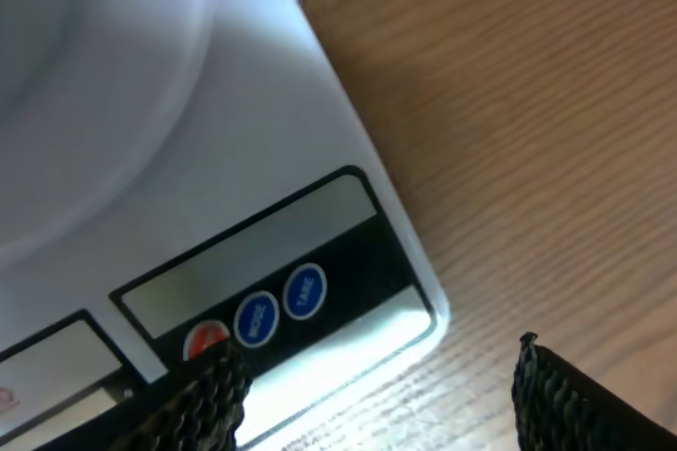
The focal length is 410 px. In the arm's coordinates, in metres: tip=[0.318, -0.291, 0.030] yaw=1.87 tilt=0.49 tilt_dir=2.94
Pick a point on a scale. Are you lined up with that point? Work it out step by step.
Scale: at (262, 251)
Spot straight below the gripper: (362, 343)
Gap right in the image ≈ -0.026 m
Gap up in the image ≈ 0.027 m
Image right, in the arm's axes = (cos(yaw), sin(yaw)) = (cos(1.87), sin(1.87)) = (-0.295, 0.956)
Image up, in the arm's axes = (-sin(yaw), cos(yaw)) = (-0.956, -0.295)
Move = gap right * image right + gap up * image up = -0.026 * (-0.295, 0.956) + 0.027 * (-0.956, -0.295) = (-0.018, -0.033) m
Goal = tip + move = (0.318, -0.291) + (-0.018, -0.033) = (0.300, -0.324) m
Length of the move = sqrt((-0.018)^2 + (-0.033)^2) = 0.038 m
Lined up (within 0.02 m)? 0.038 >= 0.02, so no
